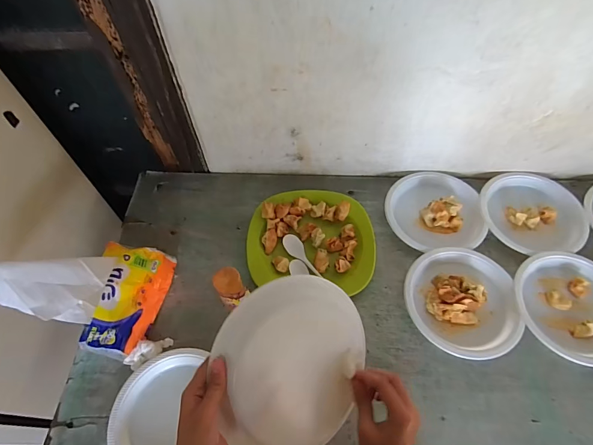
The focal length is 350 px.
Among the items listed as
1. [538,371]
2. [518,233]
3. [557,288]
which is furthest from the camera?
[518,233]

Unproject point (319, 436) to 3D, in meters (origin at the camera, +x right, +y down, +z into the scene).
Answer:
(0.027, 0.249, 0.405)

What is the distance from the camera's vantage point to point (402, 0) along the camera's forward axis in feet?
1.637

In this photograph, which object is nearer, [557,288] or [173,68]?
[173,68]

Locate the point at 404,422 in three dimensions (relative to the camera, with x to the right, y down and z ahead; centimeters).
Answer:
(11.0, 20.5, 35.9)

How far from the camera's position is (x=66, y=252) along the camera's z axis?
2.388 feet

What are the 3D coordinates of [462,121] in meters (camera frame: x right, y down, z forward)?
(0.315, -0.193, 0.687)

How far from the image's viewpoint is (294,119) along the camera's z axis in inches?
27.54

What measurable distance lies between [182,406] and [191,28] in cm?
52.0

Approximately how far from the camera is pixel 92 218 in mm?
791

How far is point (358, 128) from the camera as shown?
0.705 metres

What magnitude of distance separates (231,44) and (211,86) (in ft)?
0.308

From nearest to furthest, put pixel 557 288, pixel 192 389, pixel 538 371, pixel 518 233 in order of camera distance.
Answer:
pixel 192 389
pixel 538 371
pixel 557 288
pixel 518 233

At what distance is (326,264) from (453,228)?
28.6 centimetres

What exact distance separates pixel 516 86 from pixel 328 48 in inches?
12.92

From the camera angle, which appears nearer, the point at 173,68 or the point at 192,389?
the point at 192,389

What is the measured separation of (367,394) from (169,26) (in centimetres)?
58.4

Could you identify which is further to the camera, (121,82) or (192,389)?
(121,82)

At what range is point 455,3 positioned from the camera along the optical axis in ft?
1.636

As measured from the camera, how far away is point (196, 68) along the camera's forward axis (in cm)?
60.2

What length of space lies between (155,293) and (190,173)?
1.050 ft

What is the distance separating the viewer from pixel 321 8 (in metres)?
0.514

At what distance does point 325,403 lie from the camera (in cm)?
40.5
